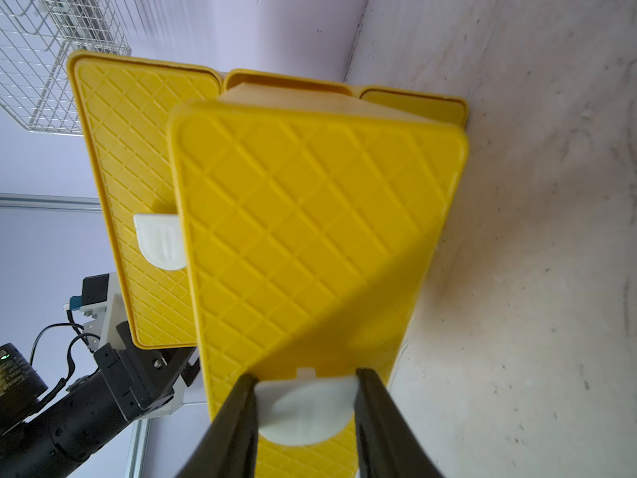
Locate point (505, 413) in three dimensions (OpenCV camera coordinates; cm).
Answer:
(9.9, 8.7, 15.1)

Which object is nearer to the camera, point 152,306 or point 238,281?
point 238,281

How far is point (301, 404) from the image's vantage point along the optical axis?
0.088m

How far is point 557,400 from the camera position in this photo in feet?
0.414

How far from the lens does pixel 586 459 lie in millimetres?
116

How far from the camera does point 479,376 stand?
0.168 m

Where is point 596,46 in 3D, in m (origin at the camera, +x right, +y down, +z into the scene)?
(0.112, -0.072, 0.113)

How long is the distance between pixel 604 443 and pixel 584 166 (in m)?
0.101

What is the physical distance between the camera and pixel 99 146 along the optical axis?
0.138 m

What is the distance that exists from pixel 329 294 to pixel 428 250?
3.1cm

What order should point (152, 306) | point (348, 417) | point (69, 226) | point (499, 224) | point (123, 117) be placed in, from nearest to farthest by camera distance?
point (348, 417), point (123, 117), point (499, 224), point (152, 306), point (69, 226)

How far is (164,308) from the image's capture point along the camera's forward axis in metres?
0.189

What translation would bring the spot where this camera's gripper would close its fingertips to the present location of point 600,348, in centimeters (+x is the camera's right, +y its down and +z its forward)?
(11.4, -0.9, 1.5)

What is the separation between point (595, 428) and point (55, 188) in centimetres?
100.8

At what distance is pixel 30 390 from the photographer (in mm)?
218

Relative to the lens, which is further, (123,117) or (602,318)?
(123,117)

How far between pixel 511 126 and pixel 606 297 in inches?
3.42

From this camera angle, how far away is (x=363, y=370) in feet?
0.306

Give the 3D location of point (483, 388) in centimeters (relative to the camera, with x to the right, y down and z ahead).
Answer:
(9.6, 8.1, 16.4)

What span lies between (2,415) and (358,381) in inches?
11.77

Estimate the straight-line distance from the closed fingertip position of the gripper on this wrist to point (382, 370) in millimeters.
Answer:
28

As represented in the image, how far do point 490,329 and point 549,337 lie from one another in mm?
32

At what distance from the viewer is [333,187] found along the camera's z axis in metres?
0.065

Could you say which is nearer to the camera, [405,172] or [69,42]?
[405,172]

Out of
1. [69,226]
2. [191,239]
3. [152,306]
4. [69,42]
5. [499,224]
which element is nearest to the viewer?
[191,239]

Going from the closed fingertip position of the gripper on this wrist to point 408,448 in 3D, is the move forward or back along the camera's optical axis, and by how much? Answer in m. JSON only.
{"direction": "back", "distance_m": 0.032}

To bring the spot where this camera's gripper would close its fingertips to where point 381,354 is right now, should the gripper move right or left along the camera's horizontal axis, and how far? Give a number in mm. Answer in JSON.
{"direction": "right", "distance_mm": 27}
